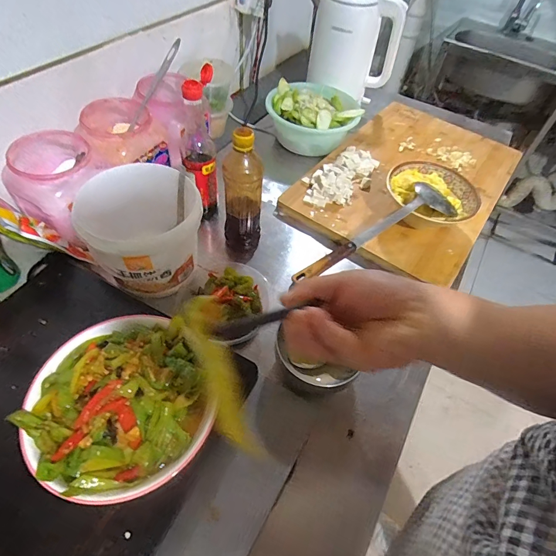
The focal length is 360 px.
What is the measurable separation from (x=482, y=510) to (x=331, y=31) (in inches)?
36.39

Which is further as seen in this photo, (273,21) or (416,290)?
(273,21)

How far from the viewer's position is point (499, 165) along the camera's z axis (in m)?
0.843

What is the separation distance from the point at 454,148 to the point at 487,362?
75.3cm

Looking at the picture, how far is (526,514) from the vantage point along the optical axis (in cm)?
21.6

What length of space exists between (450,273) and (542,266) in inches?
57.32

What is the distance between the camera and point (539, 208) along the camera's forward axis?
1746 millimetres

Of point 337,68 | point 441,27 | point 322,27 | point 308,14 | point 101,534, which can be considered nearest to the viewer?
point 101,534

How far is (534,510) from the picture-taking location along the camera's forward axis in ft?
0.708

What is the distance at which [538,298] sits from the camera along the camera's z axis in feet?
5.708

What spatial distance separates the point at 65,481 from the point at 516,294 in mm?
1963

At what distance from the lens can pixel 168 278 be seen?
54.3 centimetres

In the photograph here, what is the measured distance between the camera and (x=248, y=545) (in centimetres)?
39.6

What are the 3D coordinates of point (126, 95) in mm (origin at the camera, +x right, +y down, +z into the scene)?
(-296, -357, 703)

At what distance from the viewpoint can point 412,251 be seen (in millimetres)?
664

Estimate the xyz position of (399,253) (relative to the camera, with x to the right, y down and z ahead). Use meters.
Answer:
(0.222, -0.046, 0.659)

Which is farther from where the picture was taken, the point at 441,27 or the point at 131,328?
the point at 441,27

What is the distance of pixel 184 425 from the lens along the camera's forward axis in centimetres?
38.0

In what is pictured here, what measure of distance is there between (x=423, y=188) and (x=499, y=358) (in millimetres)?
433

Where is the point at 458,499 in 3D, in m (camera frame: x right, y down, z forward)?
(0.192, 0.236, 0.383)

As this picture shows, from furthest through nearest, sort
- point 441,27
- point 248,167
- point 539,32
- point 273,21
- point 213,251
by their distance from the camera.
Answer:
1. point 441,27
2. point 539,32
3. point 273,21
4. point 213,251
5. point 248,167

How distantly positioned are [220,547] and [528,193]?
1.948m

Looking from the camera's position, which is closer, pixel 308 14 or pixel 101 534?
pixel 101 534
